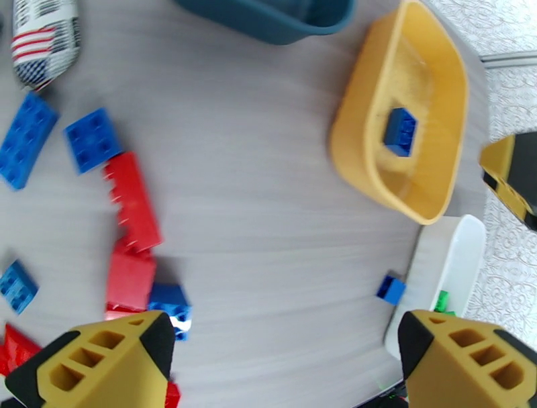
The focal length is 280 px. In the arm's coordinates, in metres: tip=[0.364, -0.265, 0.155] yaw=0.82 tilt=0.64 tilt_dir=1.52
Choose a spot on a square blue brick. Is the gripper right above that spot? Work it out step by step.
Square blue brick: pixel (401, 126)
Going straight down, the gripper lands at: (186, 248)
Error right in the image ≈ 0.222 m
Error up in the image ≈ 0.115 m
Image right, in the arm's axes = (cos(yaw), sin(yaw)) = (cos(0.82), sin(0.82)) = (0.682, 0.731)
Image up, in the arm's axes = (-sin(yaw), cos(yaw)) = (-0.731, 0.682)
Move = error right × image right + error up × image up = 0.222 × (0.682, 0.731) + 0.115 × (-0.731, 0.682) = (0.067, 0.241) m
Goal = tip + move = (0.364, -0.265) + (0.067, 0.241) = (0.431, -0.024) m
Distance to move = √(0.067² + 0.241²) = 0.250 m
Lined up (within 0.02 m)? 0.250 ≥ 0.02, so no
